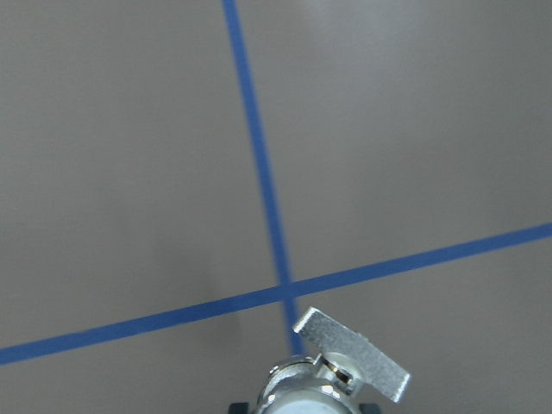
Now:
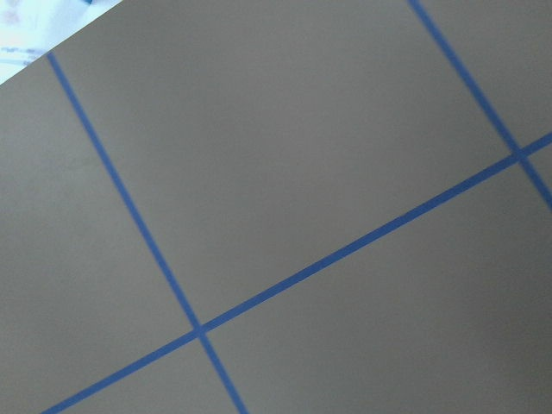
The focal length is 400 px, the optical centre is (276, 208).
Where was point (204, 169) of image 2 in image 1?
out of view
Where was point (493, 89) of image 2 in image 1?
[286, 182]
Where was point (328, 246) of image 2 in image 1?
out of view
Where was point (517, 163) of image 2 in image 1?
[285, 300]
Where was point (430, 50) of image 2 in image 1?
[221, 99]
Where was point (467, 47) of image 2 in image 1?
[271, 114]
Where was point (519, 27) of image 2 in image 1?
[346, 112]
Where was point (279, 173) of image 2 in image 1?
out of view
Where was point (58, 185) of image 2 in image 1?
out of view
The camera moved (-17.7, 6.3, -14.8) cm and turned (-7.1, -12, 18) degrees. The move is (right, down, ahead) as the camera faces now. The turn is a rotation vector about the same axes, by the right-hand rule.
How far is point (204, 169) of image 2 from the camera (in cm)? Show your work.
Match in image 1: out of view, so can't triangulate
Depth ≈ 47.0 cm
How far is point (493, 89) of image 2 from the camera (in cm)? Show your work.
Match in image 1: (286, 182)
Lens distortion: small
Corrected for the turn = (286, 182) rotated by (7.1, 12, -18) degrees = (354, 116)
Parallax in x = 354 - 493 = -139 px
Pixels from centre = 354 - 276 = 78 px
Depth = (focal length × move right - pixels from centre × move ahead) / parallax = (400 × (-17.7) - 78 × (-14.8)) / (-139) = (-7080 - (-1154.4)) / (-139) = -5925.6 / (-139) = 42.6 cm
